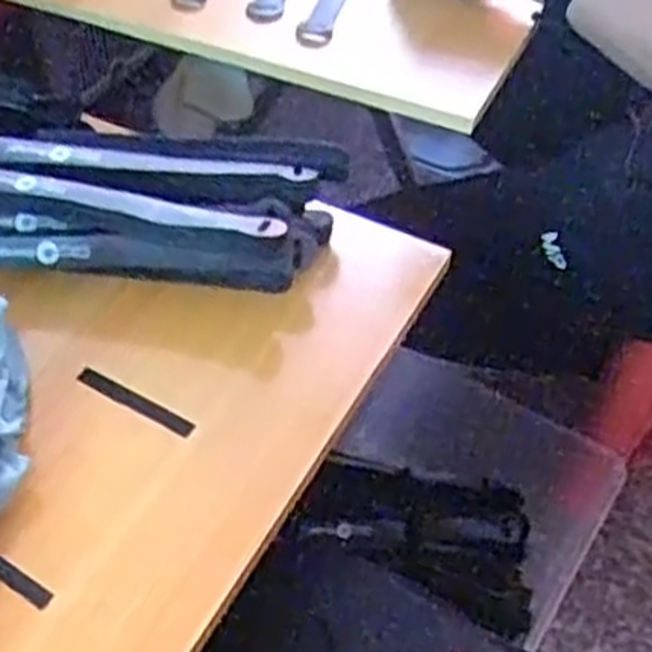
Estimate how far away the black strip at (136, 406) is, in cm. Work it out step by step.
Edges: (79, 373), (191, 434)
True span ≈ 7.1 cm
Span in the image = √((191 - 79)² + (434 - 373)²) = 128 px
Focal length ≈ 950 px
Distance from the camera = focal length · true span / span in the image = 950 · 7.1 / 128 = 52.7 cm
